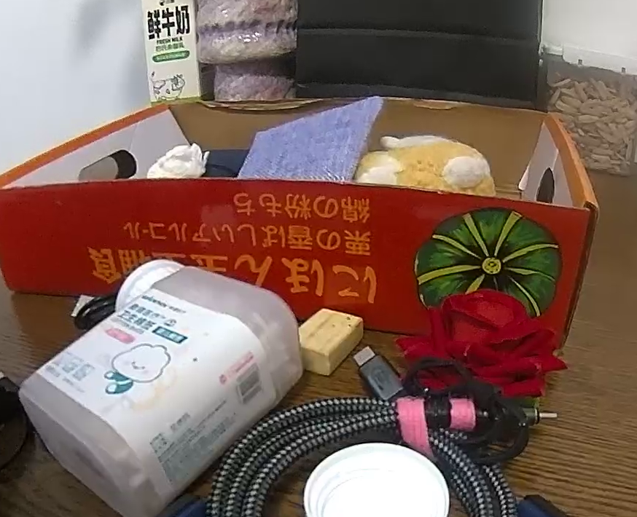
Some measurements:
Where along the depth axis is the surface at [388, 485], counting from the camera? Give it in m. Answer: 0.140 meters, roughly.
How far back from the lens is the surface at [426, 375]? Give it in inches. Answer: Around 7.2 inches.
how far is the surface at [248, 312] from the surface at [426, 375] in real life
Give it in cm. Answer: Looks like 6.5 centimeters.
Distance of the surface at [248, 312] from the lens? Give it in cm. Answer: Somewhere near 18.0 centimeters.
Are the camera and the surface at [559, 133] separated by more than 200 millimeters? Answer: Yes
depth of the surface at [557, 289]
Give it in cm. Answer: It's 20.6 centimeters away.
